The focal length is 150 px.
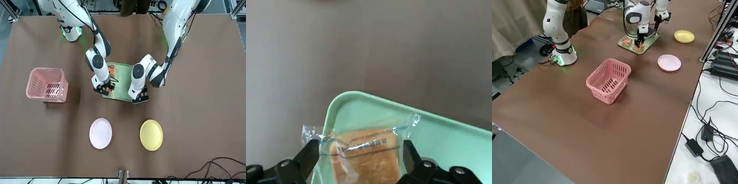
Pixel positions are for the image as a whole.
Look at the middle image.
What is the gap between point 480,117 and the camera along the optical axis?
0.18 metres

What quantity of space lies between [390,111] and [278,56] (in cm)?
16.2

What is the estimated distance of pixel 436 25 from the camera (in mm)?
165

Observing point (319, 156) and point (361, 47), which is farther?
point (319, 156)

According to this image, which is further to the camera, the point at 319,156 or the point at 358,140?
the point at 319,156

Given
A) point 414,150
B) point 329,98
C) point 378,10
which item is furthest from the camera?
point 329,98

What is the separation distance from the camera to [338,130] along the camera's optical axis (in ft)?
0.65

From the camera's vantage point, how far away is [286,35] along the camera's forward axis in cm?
18.8

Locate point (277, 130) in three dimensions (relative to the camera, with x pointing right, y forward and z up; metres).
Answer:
(-0.133, 0.213, -0.052)

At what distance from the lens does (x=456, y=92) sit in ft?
0.57

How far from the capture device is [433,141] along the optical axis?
0.604ft

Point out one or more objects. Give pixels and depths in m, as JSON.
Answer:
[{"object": "pack there", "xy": [363, 153], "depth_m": 0.176}]

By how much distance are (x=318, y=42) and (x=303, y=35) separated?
21 mm

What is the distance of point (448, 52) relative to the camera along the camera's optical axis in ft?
0.55

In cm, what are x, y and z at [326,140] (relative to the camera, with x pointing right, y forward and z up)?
(-5.7, 19.4, -6.1)

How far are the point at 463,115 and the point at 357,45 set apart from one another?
0.499 feet

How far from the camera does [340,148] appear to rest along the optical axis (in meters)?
0.18

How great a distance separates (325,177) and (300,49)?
0.18 meters
